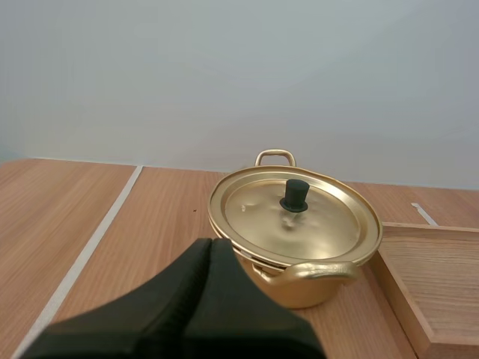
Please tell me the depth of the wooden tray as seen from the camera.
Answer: Roughly 312 mm
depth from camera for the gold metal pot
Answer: Roughly 251 mm
